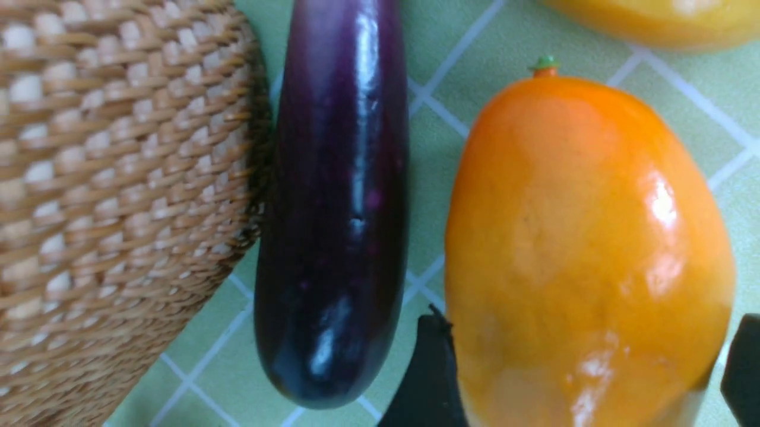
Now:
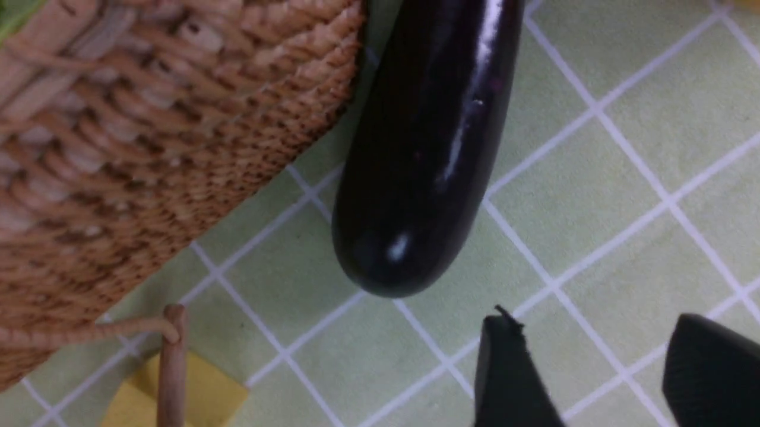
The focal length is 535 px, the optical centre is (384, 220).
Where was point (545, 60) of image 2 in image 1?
[448, 140]
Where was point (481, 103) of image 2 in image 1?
[360, 222]
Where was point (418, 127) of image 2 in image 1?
[303, 255]
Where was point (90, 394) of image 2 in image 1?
out of view
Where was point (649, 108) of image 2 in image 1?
hidden
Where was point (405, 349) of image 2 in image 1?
out of view
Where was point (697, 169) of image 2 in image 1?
hidden
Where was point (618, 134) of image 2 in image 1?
hidden
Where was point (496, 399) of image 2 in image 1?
on the gripper
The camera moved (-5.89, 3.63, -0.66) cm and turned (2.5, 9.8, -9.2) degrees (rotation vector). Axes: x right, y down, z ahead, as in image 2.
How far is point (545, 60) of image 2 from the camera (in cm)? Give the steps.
In image 1: (448, 140)
Lens distortion: small
Corrected for the turn = (448, 140) rotated by (-2.5, -9.8, 9.2) degrees = (366, 168)
Disparity in x = 366 - 545 = -179 px
Pixels from centre = 366 - 384 = -18 px
Depth = (focal length × move right - pixels from centre × move ahead) / disparity = (535 × (-5.89) - (-18) × (-0.66)) / (-179) = (-3151.15 - 11.88) / (-179) = -3163.03 / (-179) = 17.7 cm
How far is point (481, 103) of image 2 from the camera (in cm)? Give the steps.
In image 1: (360, 222)
Lens distortion: small
Corrected for the turn = (360, 222) rotated by (-2.5, -9.8, 9.2) degrees = (265, 234)
Disparity in x = 265 - 481 = -216 px
Pixels from centre = 265 - 384 = -119 px
Depth = (focal length × move right - pixels from centre × move ahead) / disparity = (535 × (-5.89) - (-119) × (-0.66)) / (-216) = (-3151.15 - 78.54) / (-216) = -3229.69 / (-216) = 15.0 cm
